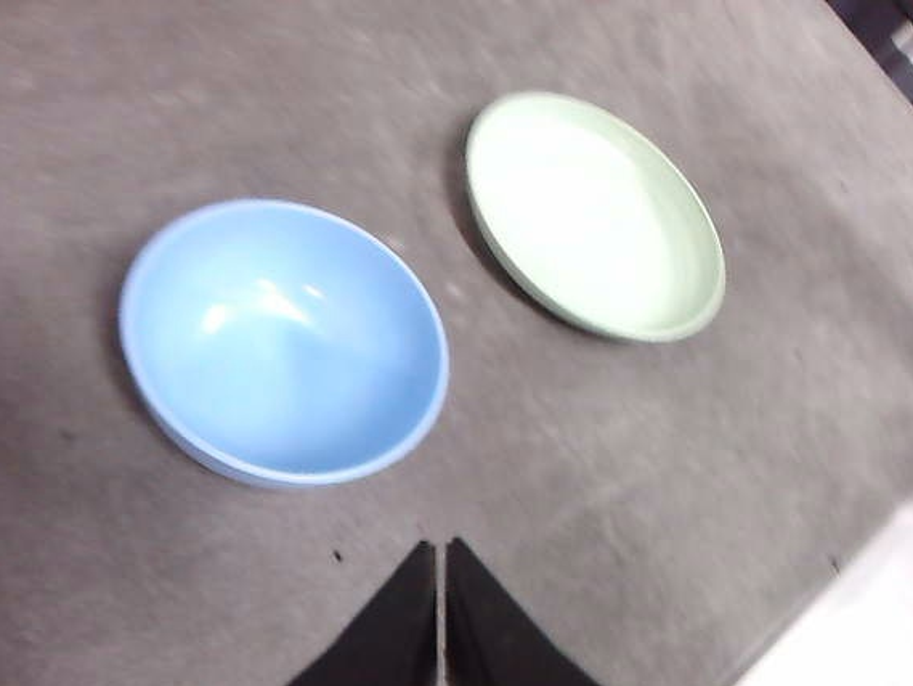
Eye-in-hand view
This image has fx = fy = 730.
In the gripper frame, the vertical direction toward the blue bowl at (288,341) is down.
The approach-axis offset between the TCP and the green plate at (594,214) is 42.2 cm.
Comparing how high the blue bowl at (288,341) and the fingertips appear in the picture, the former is higher.
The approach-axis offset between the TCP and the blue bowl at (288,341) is 23.3 cm.
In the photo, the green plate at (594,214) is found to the right of the gripper.
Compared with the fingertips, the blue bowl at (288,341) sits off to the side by 7.6 cm to the left.
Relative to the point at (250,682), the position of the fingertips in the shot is higher.
